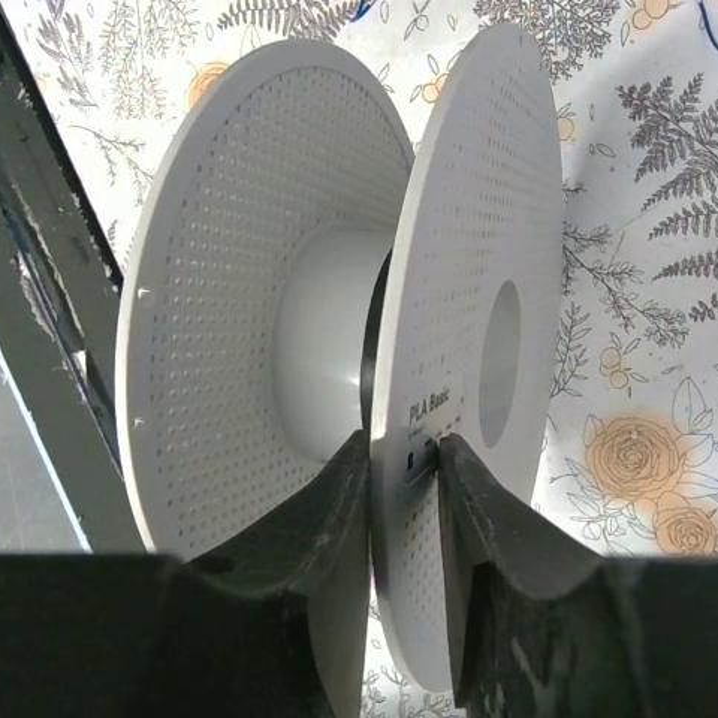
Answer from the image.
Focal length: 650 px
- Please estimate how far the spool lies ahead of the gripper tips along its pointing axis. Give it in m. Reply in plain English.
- The approach-axis offset between the TCP and the spool is 0.059 metres.
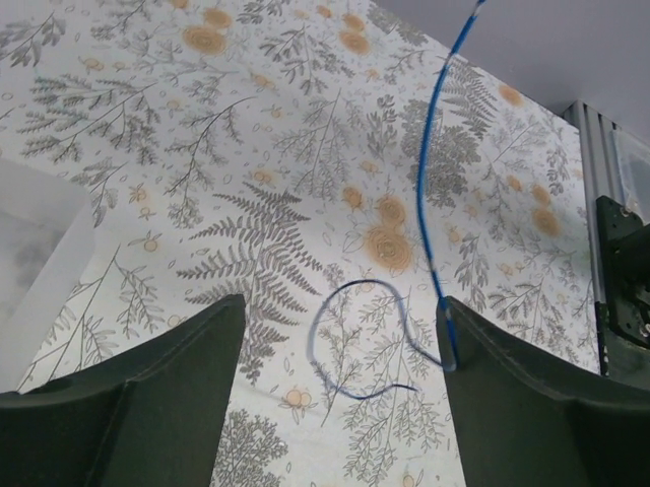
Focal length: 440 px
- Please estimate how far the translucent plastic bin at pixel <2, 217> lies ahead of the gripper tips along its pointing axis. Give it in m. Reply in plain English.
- The approach-axis offset between the TCP and the translucent plastic bin at pixel <2, 217> is 0.102 metres.
